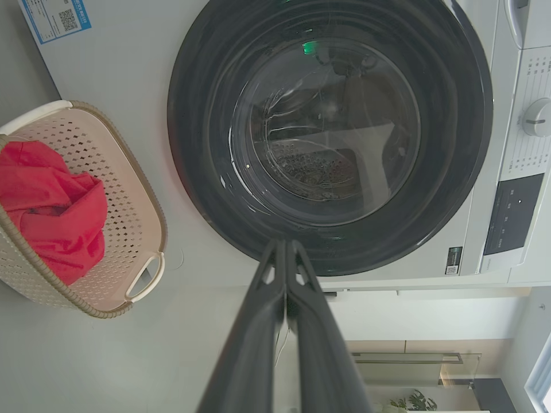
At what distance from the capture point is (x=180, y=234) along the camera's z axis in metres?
0.545

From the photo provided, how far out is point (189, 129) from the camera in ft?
1.305

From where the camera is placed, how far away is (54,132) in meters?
0.399

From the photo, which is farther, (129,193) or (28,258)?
(129,193)

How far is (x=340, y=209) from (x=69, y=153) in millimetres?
427

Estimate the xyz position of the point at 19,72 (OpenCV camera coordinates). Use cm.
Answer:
(-38.5, -20.2, 42.0)

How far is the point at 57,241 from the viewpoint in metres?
0.364

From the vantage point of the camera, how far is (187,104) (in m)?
0.384

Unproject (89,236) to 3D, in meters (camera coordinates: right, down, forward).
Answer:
(-0.255, 0.041, 0.396)

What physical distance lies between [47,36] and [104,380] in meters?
0.591

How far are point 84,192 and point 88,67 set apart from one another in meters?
0.182

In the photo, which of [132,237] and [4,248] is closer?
[4,248]

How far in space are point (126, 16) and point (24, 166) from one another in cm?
23.3

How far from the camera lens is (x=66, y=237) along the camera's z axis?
372mm

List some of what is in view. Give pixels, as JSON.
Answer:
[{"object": "glass bowl", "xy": [329, 132]}, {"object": "control dial", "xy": [544, 117]}]

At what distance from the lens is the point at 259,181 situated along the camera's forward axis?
48.3cm

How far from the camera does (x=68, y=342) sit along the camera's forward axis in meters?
0.479

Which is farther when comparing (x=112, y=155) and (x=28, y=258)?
(x=112, y=155)
